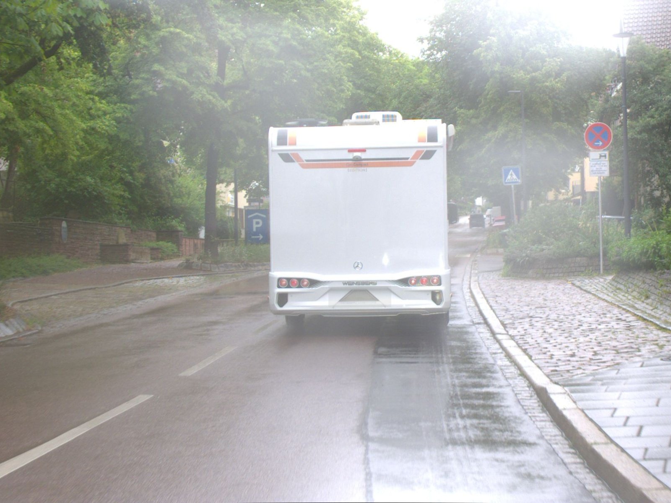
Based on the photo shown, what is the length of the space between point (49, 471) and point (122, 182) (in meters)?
40.6

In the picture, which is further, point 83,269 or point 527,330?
point 83,269

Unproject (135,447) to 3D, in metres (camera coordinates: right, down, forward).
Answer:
(-1.29, 1.25, 9.24)

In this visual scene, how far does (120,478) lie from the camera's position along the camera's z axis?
8.19 metres

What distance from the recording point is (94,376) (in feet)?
43.7

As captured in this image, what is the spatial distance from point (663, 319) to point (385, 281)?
3613 millimetres

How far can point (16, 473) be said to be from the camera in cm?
834

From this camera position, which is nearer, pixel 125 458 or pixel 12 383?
pixel 125 458

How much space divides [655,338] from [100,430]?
7.60m

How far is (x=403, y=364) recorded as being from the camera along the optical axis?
1717cm

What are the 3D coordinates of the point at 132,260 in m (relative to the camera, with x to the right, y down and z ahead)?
(-5.84, 0.26, 41.46)

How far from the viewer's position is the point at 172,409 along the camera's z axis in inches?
437

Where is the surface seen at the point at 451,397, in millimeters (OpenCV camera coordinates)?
(1394, 1738, 17236)

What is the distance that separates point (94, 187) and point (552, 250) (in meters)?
20.7

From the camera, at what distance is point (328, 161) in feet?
56.7

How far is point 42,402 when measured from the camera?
11559mm

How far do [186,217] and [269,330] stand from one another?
3738 cm

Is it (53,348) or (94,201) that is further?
(94,201)

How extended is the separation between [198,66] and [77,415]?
28.6 meters

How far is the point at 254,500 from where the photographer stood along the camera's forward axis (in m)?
7.60

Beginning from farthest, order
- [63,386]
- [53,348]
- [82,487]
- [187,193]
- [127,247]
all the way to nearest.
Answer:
[187,193] > [127,247] > [53,348] > [63,386] > [82,487]

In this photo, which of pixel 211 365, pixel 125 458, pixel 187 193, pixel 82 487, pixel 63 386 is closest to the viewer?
pixel 82 487

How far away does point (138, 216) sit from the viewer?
50836mm
